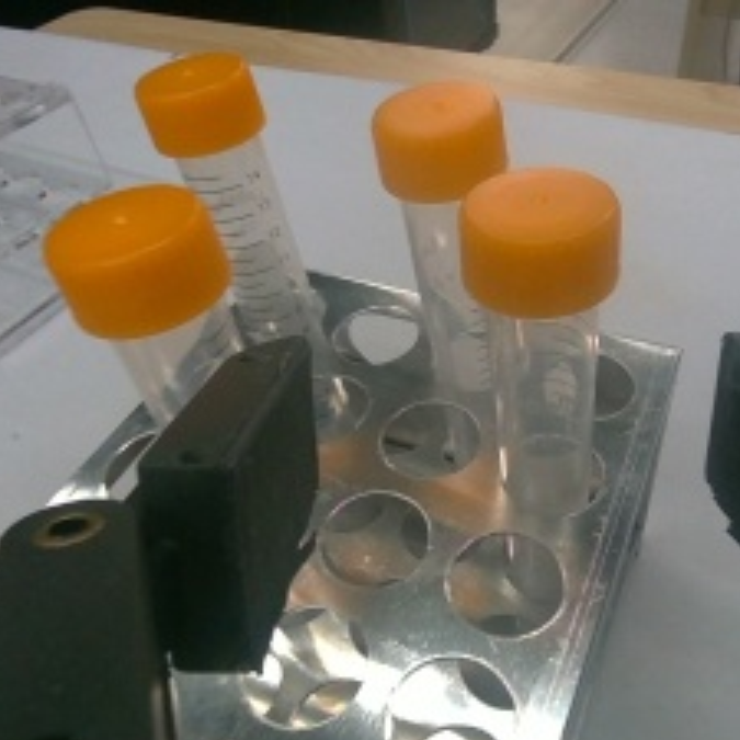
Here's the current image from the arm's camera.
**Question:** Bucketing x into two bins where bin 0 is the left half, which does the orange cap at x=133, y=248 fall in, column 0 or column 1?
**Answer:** column 0

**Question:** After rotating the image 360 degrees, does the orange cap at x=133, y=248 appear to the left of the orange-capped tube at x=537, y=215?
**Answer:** yes

